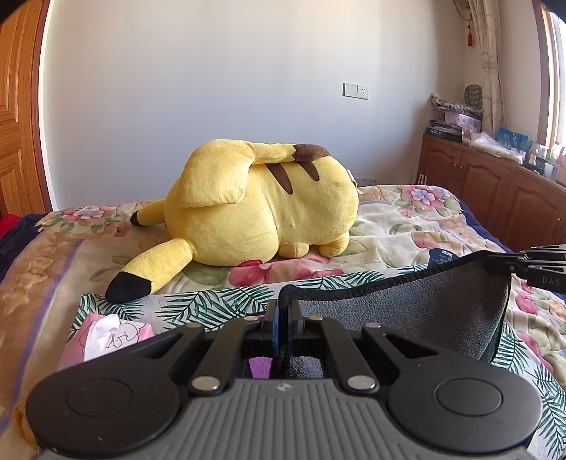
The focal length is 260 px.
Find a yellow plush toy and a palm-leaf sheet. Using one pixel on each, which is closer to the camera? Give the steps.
Yellow plush toy: pixel (262, 212), depth ≈ 43.5 cm
Palm-leaf sheet: pixel (212, 301), depth ≈ 34.5 cm
Depths: 34.5 < 43.5
Answer: palm-leaf sheet
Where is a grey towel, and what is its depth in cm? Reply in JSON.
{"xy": [407, 304], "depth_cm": 19.1}
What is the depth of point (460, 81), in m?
1.31
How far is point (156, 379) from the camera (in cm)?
5.7
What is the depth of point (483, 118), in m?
1.15
